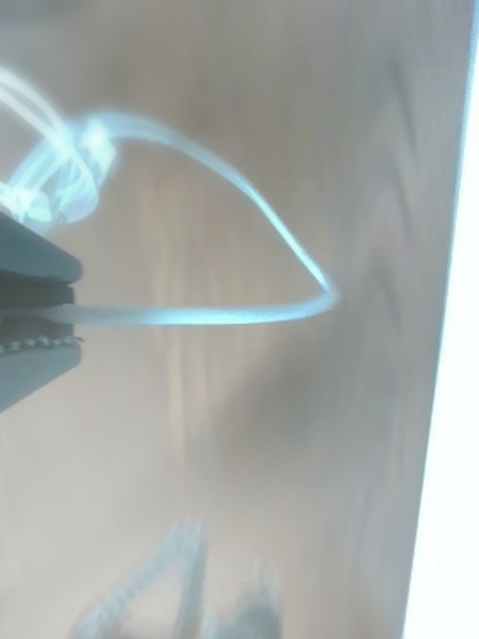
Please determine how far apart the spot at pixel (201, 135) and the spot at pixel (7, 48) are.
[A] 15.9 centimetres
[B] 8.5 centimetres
[A]
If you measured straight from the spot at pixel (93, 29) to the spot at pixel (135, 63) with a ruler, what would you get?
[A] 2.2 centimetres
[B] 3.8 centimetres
[B]
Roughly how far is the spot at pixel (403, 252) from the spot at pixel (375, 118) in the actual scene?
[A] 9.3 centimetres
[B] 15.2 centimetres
[B]
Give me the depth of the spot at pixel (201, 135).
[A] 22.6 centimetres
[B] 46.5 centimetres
[B]
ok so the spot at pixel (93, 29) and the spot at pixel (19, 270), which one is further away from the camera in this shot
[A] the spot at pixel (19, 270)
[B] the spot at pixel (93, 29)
[B]
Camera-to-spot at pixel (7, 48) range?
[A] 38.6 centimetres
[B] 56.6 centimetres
[A]
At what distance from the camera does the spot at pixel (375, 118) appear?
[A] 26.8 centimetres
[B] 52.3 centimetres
[B]
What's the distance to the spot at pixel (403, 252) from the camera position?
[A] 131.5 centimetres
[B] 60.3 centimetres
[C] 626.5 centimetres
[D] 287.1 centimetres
[B]
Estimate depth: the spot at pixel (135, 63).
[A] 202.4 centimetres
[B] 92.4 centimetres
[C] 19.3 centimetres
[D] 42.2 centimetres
[D]
